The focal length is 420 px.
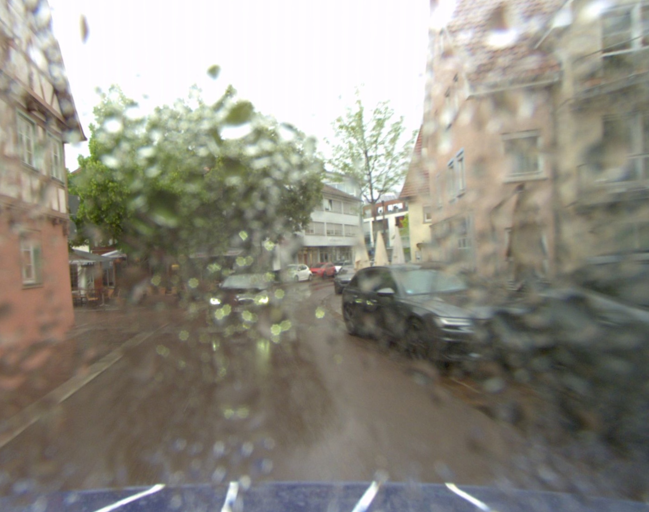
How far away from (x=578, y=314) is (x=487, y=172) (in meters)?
10.5

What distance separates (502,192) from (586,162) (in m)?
1.98

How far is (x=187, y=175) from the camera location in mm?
20615

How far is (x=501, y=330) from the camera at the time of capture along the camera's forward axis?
5821mm

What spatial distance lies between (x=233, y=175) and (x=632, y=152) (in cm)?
1577

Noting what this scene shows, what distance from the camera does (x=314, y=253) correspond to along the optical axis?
4692 centimetres

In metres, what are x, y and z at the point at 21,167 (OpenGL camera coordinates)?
(-6.51, 1.92, -7.92)

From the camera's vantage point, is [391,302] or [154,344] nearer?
[391,302]

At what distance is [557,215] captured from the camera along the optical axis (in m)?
13.6

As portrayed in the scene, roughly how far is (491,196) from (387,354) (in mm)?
7713

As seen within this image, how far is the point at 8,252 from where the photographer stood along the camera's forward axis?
7212 millimetres

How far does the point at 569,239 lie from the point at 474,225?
2.43 metres

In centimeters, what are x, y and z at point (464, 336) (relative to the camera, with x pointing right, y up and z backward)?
(167, -103, -584)

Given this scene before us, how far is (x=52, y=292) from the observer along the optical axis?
9167mm

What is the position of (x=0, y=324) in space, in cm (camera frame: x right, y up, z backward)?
(-611, -129, -677)

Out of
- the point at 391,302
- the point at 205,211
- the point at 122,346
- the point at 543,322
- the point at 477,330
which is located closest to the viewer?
the point at 543,322

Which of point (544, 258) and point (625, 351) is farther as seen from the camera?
point (544, 258)

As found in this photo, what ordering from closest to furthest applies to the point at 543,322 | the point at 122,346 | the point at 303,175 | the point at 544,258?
the point at 543,322, the point at 122,346, the point at 544,258, the point at 303,175

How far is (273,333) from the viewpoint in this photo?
402 inches

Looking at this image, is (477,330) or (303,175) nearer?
(477,330)

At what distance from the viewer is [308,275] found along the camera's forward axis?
3612 centimetres

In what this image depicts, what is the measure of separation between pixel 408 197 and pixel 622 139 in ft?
61.2

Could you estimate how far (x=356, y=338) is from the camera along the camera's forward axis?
8.99 meters
